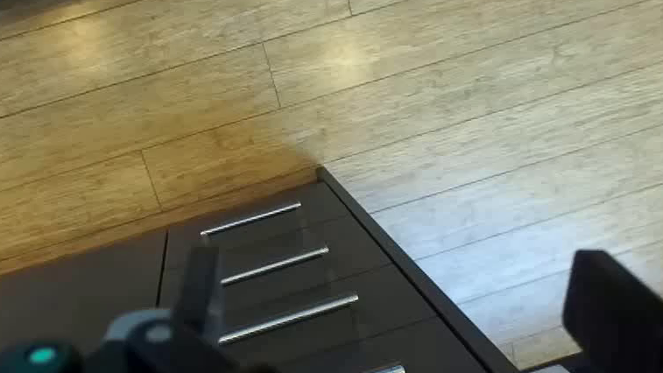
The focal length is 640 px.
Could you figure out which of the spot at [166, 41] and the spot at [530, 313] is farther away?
Given the spot at [166, 41] and the spot at [530, 313], the farther one from the lens is the spot at [530, 313].
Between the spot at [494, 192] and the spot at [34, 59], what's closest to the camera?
Looking at the spot at [494, 192] and the spot at [34, 59], what sits nearer the lens is the spot at [34, 59].
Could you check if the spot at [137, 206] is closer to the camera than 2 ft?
No.
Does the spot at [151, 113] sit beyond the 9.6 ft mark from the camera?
No.
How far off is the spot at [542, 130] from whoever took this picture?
The z-distance from the camera to the spot at [542, 130] is 4.8 ft.
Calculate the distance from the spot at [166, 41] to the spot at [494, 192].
Straight-line distance, the spot at [166, 41] to the spot at [494, 192]: 2.6 ft.
